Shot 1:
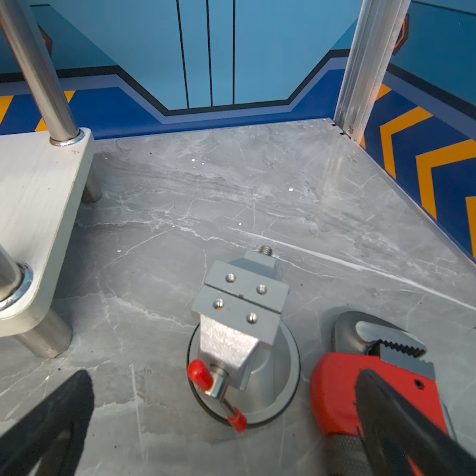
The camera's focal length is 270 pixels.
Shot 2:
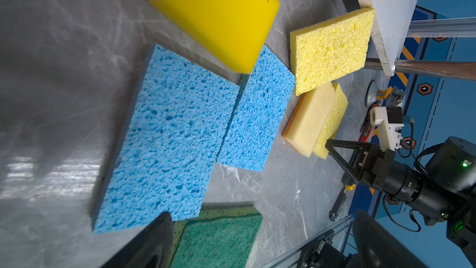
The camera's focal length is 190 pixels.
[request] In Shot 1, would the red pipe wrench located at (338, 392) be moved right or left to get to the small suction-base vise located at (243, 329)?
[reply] left
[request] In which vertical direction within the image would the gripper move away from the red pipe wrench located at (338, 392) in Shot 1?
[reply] up
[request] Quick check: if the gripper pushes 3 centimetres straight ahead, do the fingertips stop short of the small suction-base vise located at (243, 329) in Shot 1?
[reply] no
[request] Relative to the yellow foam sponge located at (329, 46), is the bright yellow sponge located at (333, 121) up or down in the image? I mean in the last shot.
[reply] down
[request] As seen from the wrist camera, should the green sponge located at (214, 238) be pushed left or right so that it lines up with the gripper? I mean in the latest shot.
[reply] right
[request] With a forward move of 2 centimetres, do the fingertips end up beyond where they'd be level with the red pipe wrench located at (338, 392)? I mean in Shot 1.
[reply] no
